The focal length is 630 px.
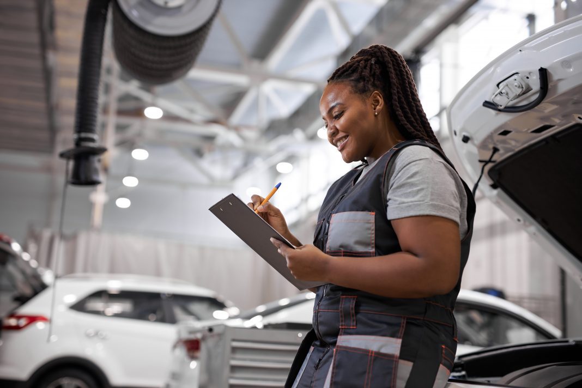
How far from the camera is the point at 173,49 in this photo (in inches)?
166

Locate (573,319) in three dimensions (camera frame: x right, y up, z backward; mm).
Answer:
(1988, -884, -4426)

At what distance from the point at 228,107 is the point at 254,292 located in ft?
20.8

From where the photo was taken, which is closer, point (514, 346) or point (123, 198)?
point (514, 346)

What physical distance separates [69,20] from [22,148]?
4.60 metres

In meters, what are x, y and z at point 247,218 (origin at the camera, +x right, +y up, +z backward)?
(-0.11, -0.06, -1.61)

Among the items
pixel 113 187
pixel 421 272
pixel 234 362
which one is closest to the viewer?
pixel 421 272

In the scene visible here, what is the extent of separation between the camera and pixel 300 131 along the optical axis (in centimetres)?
1364

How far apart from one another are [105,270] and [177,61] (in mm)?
8133

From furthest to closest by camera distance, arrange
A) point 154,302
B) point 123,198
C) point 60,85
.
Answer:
point 123,198
point 60,85
point 154,302

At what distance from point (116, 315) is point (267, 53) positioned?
29.2ft

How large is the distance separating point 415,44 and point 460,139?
432 cm

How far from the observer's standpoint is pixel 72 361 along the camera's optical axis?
613 cm

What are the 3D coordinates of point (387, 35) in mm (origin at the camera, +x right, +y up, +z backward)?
(1370, 2263, -8961)

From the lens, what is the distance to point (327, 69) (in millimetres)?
14594

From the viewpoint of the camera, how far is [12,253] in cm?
581

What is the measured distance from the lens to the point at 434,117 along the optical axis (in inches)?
384

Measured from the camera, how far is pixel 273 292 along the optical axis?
13.1 m

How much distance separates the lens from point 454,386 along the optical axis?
160 centimetres

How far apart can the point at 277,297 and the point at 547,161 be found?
11.3m

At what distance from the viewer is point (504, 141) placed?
2158mm

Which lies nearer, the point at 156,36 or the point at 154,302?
the point at 156,36

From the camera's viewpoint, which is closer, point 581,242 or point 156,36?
point 581,242
